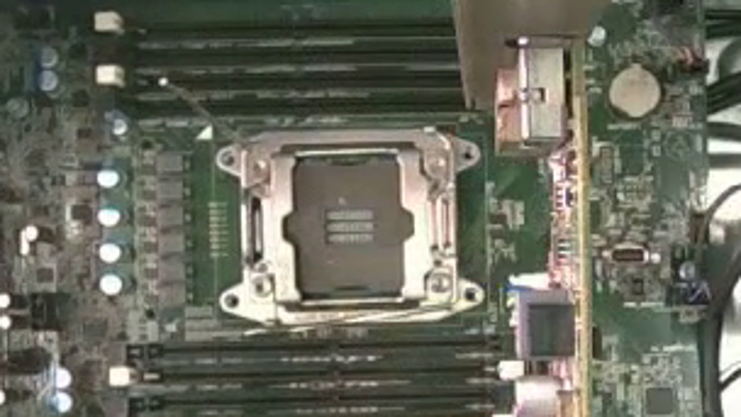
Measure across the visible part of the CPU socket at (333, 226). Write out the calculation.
True size ≈ 8.3 cm
Endpoints: (242, 230), (454, 223)
Size in pixels = √((454 - 242)² + (230 - 223)²) = 212 px
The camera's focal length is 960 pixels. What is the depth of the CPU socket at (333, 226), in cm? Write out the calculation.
Depth = focal length × true size / size in pixels = 960 × 8.3 / 212 = 37.6 cm
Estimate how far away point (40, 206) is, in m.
0.374
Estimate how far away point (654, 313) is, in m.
0.385
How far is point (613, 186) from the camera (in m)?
0.384
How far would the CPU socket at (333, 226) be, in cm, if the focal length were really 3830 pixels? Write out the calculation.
Depth = focal length × true size / size in pixels = 3830 × 8.3 / 212 = 149.9 cm
